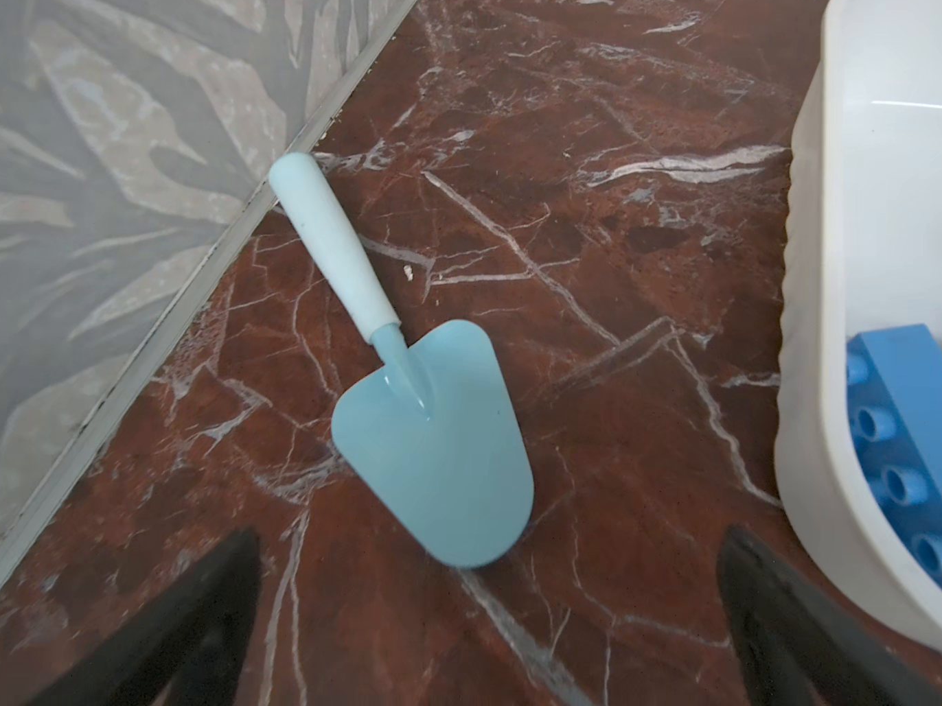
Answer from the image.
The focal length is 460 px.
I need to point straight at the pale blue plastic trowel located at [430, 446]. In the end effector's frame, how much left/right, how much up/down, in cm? 2.0 centimetres to the left; 4.4 centimetres down.
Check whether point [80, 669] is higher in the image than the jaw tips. No.
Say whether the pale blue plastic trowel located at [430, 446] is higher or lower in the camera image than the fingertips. Higher.
